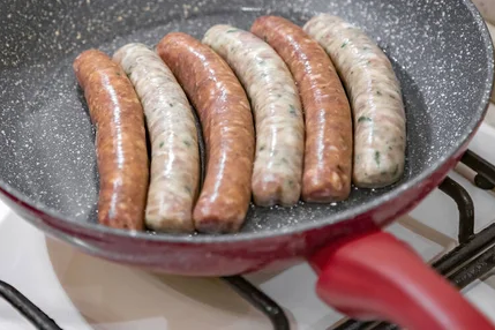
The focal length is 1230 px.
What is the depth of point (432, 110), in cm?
68.9
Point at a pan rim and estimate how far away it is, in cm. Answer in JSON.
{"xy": [256, 233], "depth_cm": 56.1}
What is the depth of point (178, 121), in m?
0.652
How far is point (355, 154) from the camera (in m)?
0.643
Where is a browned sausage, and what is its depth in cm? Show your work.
Location: (217, 129)
Opposite edges: (192, 37), (235, 231)
Span in the image = √((235 − 192)² + (231 − 37)²) = 199 px
Physical span ≈ 10.5 cm
Distance from the camera = focal length × physical span / span in the image = 1230 × 10.5 / 199 = 64.9 cm
